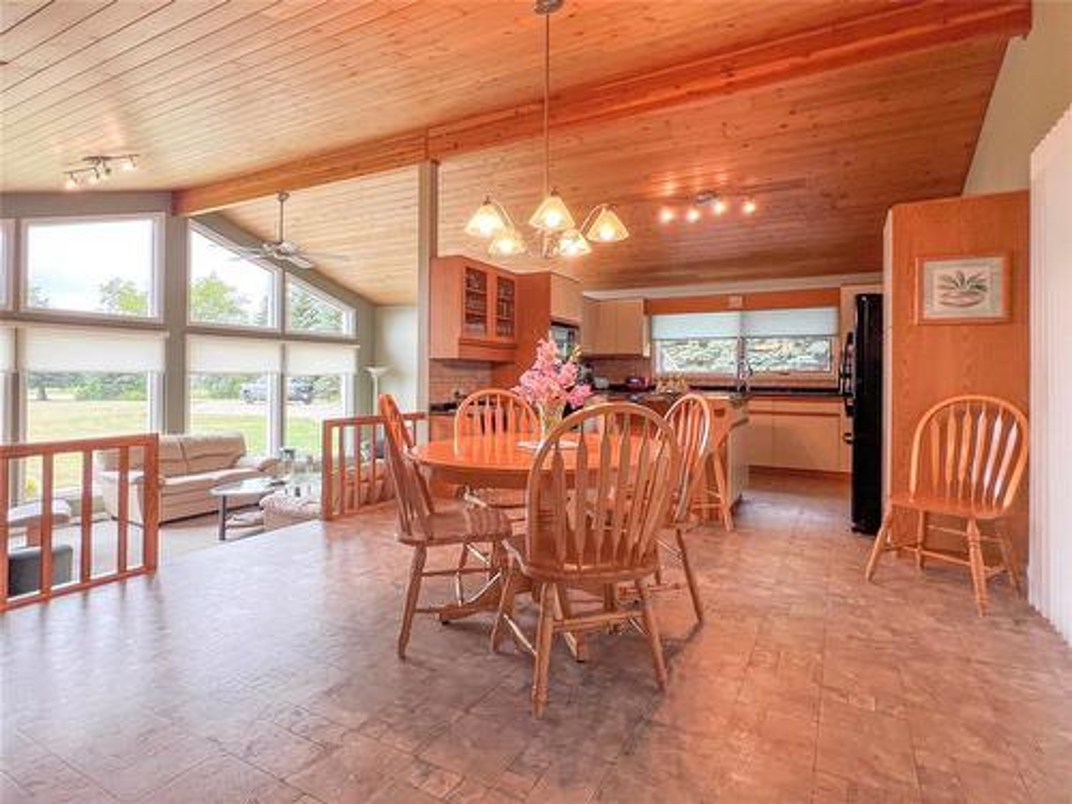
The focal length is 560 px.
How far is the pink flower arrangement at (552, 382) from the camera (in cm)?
236.1
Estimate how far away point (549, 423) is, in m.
2.43
